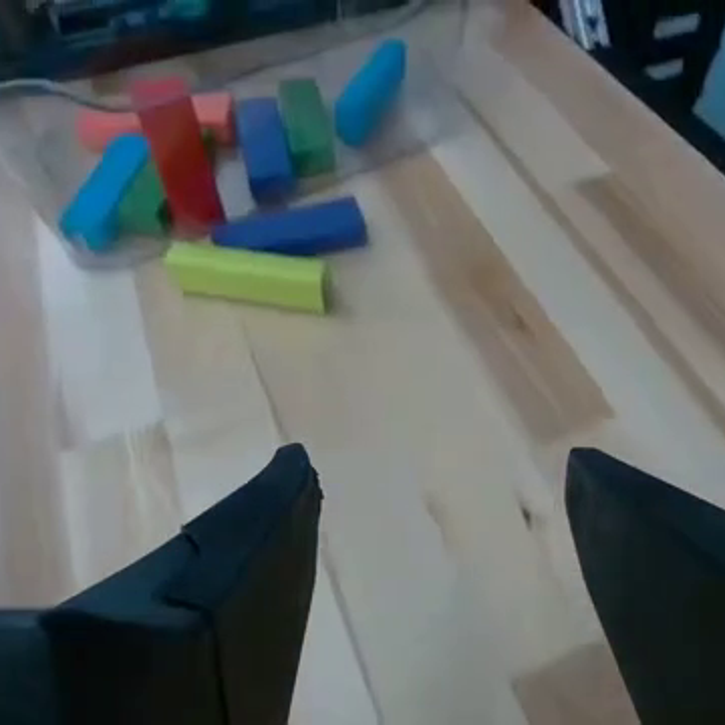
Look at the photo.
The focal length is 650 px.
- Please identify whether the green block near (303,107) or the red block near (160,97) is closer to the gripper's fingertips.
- The red block
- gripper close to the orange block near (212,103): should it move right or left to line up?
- Left
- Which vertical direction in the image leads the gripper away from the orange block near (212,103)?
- Down
